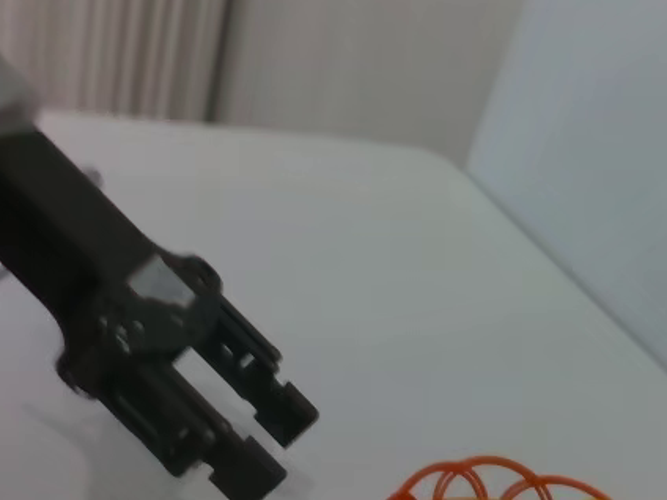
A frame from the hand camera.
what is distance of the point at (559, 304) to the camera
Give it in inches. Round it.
about 23 in
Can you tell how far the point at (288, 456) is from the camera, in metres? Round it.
about 0.41 m
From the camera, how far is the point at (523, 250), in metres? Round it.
about 0.65 m
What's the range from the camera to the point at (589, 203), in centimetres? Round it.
about 62 cm
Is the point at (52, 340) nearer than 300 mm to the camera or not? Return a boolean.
false
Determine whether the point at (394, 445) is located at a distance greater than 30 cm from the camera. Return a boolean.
true
